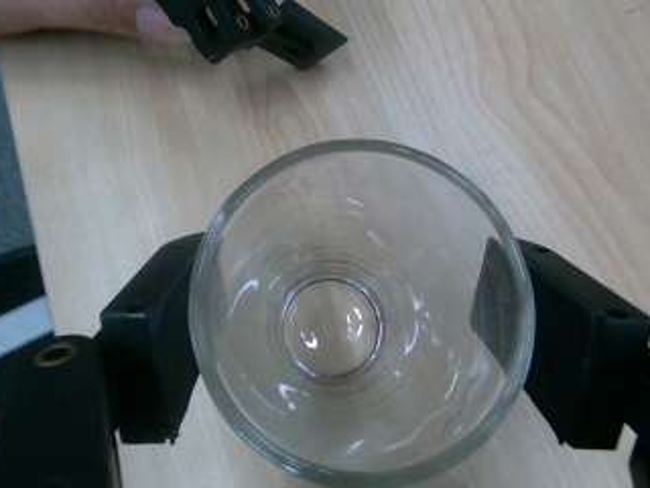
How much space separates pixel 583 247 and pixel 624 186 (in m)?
0.038

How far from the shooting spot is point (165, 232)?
0.637 ft

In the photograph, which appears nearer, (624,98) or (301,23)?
(301,23)

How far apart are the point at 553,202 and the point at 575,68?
75 millimetres

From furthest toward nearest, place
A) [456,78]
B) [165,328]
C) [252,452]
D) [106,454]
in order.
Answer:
[456,78]
[252,452]
[165,328]
[106,454]

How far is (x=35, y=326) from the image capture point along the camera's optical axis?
0.725 feet

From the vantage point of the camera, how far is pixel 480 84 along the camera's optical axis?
22.1 centimetres

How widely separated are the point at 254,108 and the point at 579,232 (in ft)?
0.531

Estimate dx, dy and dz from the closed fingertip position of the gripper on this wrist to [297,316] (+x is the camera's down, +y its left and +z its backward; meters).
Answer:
(0.023, 0.015, -0.067)

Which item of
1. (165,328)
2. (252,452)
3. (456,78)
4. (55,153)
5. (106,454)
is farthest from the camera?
(456,78)

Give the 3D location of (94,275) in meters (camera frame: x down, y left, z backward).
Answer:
(0.014, 0.101, -0.188)

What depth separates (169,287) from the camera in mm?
75

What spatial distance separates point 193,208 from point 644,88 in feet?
0.755

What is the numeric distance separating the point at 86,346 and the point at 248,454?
0.129 meters

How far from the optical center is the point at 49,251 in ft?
0.621

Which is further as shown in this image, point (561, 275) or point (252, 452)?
point (252, 452)

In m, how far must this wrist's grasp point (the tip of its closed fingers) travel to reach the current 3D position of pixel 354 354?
0.075

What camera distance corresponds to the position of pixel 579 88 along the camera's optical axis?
225 mm

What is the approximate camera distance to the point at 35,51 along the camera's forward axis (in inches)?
8.31

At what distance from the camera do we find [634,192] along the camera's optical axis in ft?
0.698

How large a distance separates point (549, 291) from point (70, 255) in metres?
0.188

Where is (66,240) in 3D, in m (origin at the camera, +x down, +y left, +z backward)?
(-0.001, 0.115, -0.191)

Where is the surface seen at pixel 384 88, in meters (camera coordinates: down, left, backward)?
(-0.076, -0.029, -0.218)

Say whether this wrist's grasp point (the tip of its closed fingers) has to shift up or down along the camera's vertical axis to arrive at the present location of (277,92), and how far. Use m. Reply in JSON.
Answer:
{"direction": "up", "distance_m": 0.080}

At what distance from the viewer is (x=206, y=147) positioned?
8.05 inches

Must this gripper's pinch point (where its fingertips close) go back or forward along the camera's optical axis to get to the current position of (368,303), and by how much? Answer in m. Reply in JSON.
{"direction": "forward", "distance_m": 0.066}
